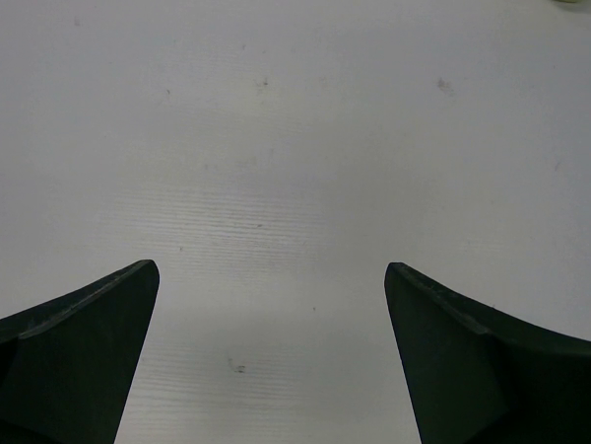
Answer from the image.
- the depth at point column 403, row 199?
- ~38.5cm
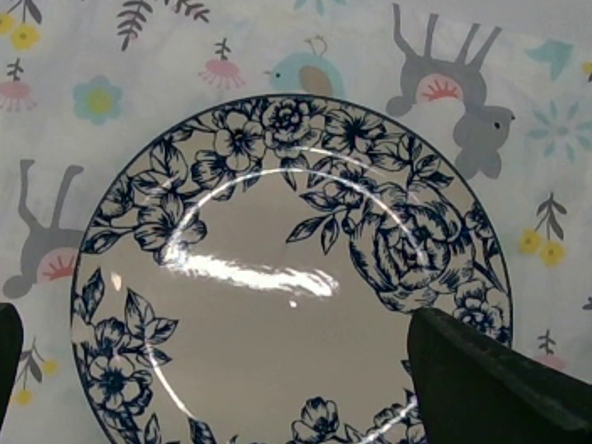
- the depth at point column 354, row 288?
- ~33.8cm
